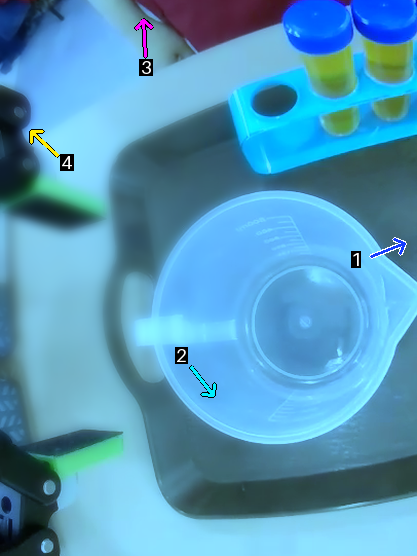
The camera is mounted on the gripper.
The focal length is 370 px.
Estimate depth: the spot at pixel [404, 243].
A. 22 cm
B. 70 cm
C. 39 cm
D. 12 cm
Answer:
A.
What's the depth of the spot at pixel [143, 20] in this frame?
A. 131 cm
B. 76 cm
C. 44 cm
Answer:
C.
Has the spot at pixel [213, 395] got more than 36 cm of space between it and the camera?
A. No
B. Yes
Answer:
A.
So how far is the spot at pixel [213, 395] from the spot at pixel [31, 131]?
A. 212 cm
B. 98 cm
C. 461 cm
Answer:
A.
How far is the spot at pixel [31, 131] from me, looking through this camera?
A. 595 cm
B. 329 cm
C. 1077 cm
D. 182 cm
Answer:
D.
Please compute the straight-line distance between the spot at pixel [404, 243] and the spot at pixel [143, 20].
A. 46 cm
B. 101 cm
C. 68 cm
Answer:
A.
